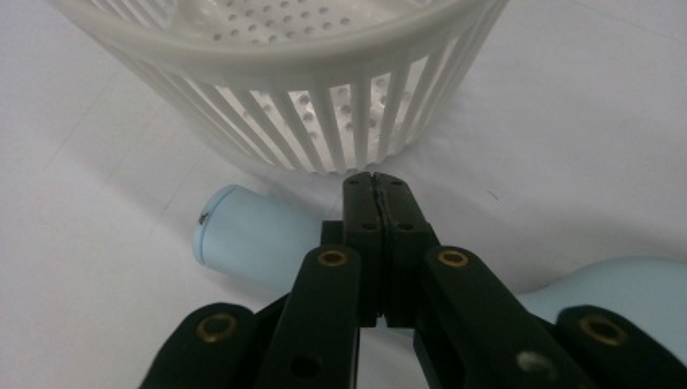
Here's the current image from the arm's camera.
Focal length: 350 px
Find the real distance, not the image one, between the point at 67,156 and the point at 219,234. Report lengths in mm. Answer: 96 millimeters
I'd like the distance from the camera to the point at 219,234. Report lengths in mm. Answer: 112 millimeters
How far does the camera sit from the point at 33,70? Report lengths in mm. Answer: 164 millimeters
how far the point at 415,209 from the point at 33,70
Report lengths in mm. Answer: 191 millimeters
From where this photo was taken, how far away is the point at 33,245? Report lengths in mm. Answer: 146 millimeters
what depth is the point at 394,218 at
Report lengths in mm. Answer: 84 millimeters
Check if the point at 75,286 is closer to camera than the point at 415,209. (yes/no) Answer: no
What is the depth value of the point at 67,156? Report lengths in mm. Answer: 153 millimeters
